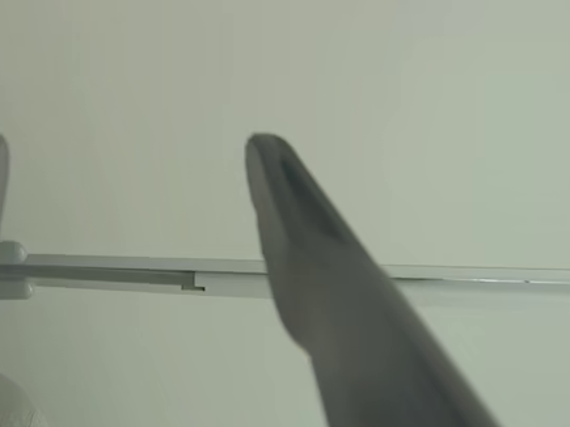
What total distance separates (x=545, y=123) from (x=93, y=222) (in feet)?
1.91

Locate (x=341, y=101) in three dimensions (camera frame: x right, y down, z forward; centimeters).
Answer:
(6.6, -13.3, 77.6)

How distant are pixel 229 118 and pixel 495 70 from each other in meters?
0.30

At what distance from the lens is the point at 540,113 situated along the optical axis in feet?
2.66

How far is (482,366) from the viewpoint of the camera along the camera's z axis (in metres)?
1.11

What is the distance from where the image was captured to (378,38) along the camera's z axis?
0.72 m

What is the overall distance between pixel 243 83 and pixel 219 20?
0.09 m

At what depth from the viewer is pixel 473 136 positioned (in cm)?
82.6

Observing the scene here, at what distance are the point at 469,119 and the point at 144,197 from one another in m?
0.41

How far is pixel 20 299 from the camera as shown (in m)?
0.98

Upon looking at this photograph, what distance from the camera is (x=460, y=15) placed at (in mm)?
714

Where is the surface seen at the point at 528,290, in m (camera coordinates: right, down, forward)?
(0.331, 0.100, 1.002)

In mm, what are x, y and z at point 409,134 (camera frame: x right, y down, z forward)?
(148, -98, 816)

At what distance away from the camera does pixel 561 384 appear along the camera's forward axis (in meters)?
1.15

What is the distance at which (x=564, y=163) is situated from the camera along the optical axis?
0.86 m

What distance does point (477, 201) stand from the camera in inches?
35.26
